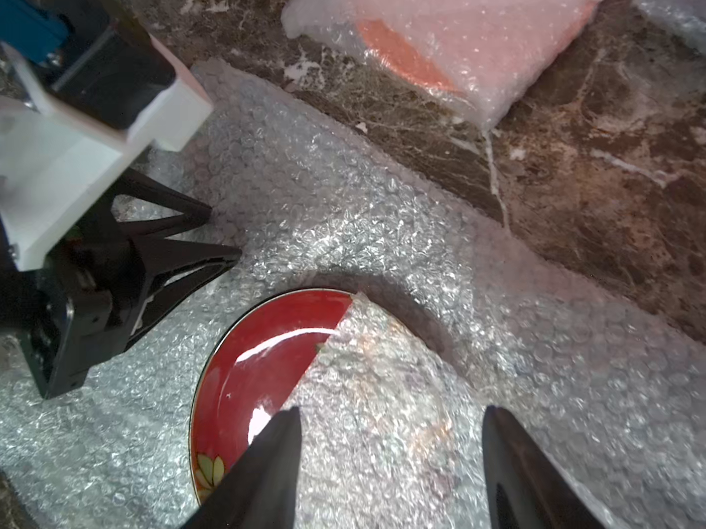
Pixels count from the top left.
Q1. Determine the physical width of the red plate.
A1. About 51 millimetres across.

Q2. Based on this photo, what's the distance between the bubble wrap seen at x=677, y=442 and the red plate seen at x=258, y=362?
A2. Straight line: 230 millimetres.

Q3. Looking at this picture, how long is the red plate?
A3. Best guess, 117 millimetres.

